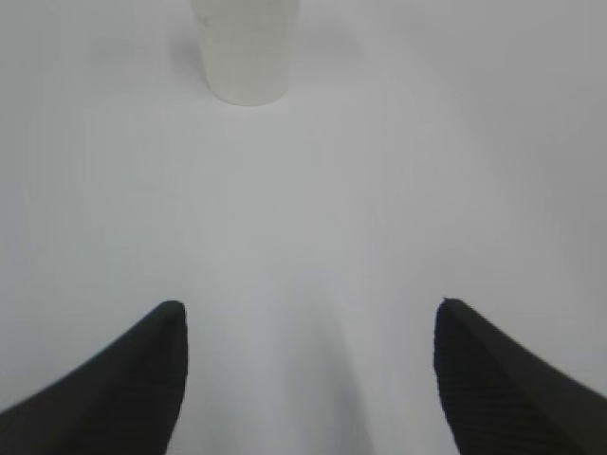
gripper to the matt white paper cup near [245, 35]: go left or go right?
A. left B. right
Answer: A.
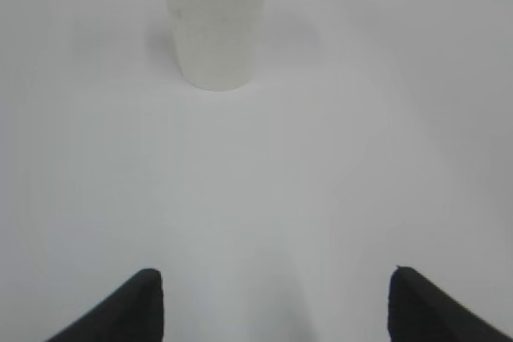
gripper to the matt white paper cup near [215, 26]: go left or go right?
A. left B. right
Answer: A.
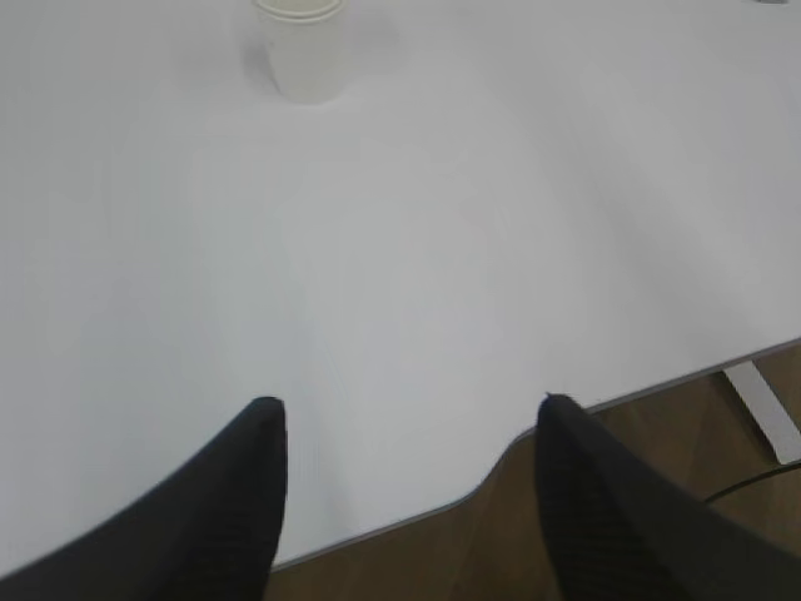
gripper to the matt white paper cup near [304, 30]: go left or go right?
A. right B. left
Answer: B.
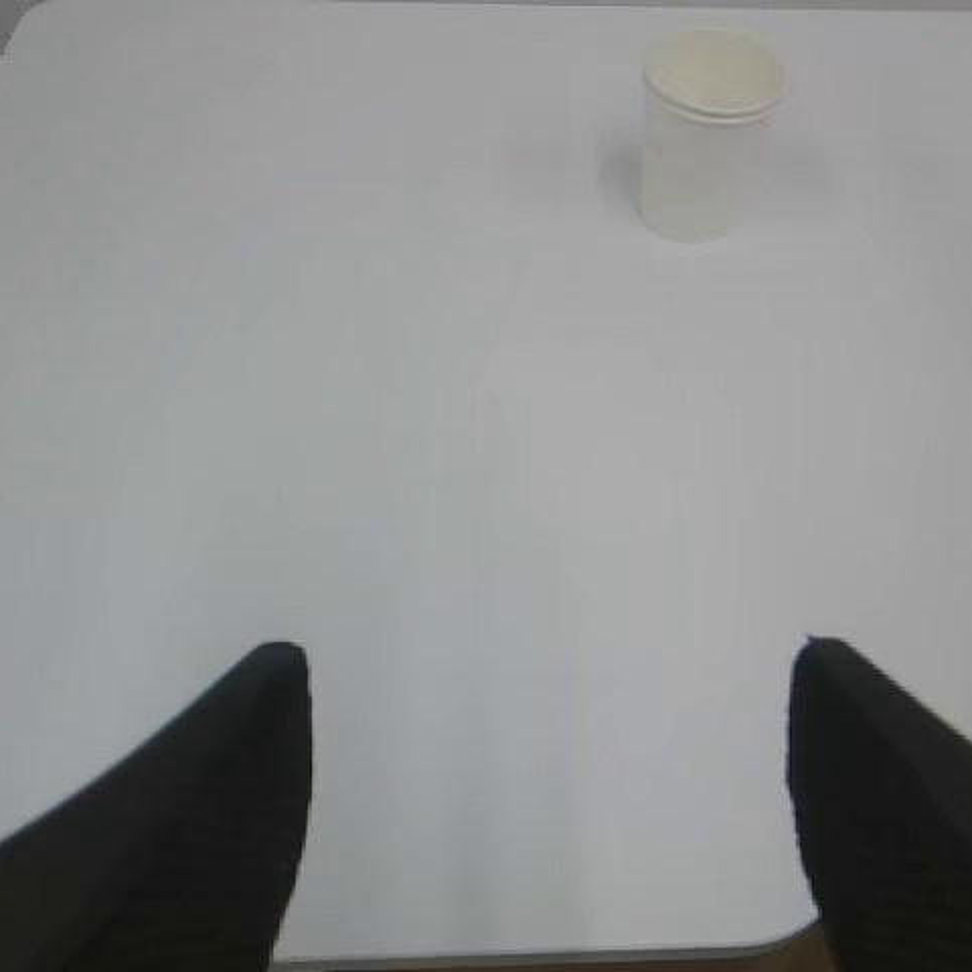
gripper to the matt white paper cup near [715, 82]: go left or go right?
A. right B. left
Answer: A.
